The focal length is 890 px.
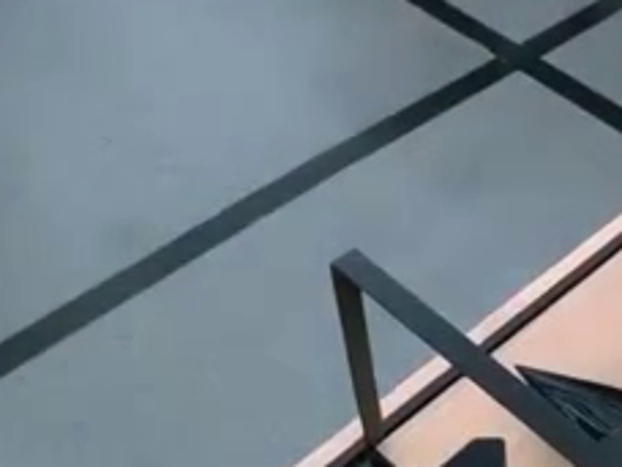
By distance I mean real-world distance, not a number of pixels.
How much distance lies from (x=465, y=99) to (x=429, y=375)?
1.609 m

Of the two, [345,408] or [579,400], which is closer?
[579,400]

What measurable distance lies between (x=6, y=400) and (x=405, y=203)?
783 mm

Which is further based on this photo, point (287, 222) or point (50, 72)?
point (50, 72)

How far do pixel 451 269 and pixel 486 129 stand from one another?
41.9 cm

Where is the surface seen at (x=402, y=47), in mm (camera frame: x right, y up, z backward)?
(225, 439, -2171)

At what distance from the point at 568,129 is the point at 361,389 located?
64.36 inches

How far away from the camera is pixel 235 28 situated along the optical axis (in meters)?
2.292

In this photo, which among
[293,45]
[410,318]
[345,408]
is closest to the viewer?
[410,318]

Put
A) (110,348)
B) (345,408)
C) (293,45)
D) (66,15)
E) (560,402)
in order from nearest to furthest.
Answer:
(560,402), (345,408), (110,348), (293,45), (66,15)

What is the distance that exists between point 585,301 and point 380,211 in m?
1.333

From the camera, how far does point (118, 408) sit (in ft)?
5.049

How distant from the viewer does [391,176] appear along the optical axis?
1853 millimetres

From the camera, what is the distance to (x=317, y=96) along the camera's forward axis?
6.807ft

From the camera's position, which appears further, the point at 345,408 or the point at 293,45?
the point at 293,45

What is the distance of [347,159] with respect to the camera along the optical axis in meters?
1.911

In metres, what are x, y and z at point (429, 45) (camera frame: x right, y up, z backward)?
(0.290, 0.449, -2.170)

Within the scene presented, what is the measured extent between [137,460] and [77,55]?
114.2 cm

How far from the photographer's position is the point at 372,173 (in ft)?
6.125

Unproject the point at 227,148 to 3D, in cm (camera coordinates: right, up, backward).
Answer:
(-15.9, 17.2, -197.7)

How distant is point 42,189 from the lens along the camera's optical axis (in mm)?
1953

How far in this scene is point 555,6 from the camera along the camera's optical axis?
224.1 centimetres

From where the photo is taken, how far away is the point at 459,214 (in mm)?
1749
